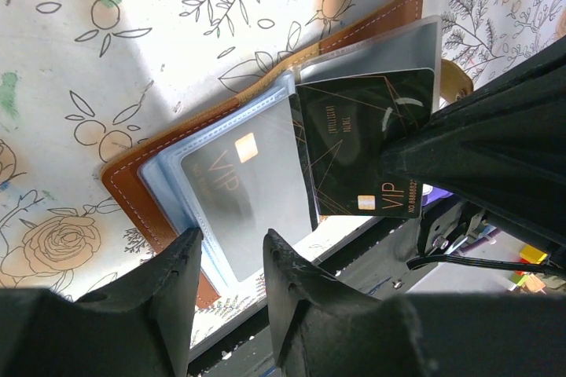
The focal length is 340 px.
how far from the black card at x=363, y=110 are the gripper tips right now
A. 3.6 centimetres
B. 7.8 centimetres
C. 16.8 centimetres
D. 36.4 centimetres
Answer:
B
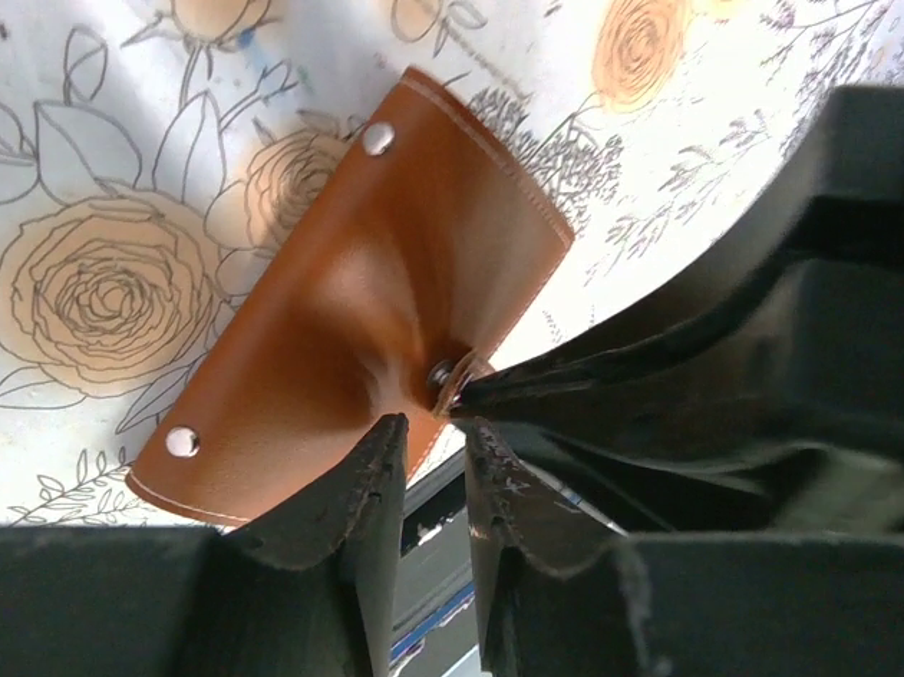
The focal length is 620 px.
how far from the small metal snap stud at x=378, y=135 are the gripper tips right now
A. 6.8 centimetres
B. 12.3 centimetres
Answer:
A
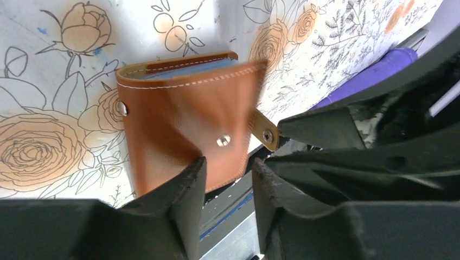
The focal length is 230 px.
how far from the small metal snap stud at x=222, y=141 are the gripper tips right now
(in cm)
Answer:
1.4 centimetres.
